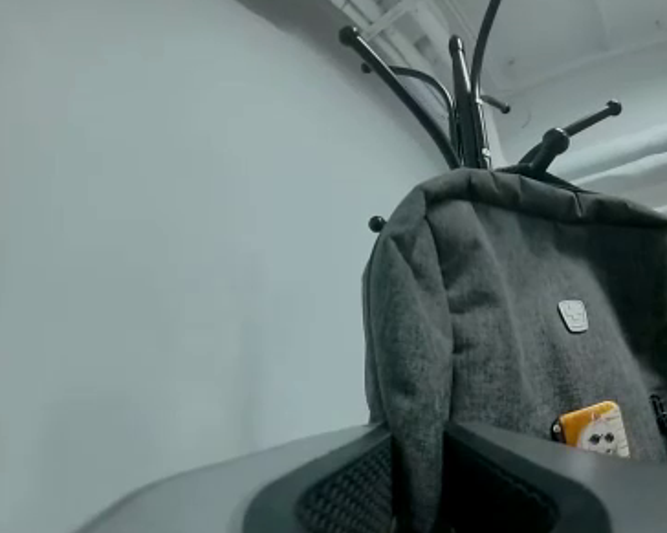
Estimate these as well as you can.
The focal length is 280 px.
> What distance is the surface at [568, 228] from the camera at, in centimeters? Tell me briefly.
The range from the camera to the surface at [568, 228] is 14.0cm.
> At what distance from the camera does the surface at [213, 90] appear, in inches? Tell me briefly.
In camera coordinates, the surface at [213, 90] has a depth of 35.6in.
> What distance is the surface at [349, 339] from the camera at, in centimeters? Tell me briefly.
The camera sees the surface at [349, 339] at a depth of 101.1cm.
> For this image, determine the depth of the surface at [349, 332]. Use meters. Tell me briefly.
Measured from the camera, the surface at [349, 332] is 1.019m away.
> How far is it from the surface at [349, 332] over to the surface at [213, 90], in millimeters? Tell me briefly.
The vector from the surface at [349, 332] to the surface at [213, 90] has a length of 989mm.
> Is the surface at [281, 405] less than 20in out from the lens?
no
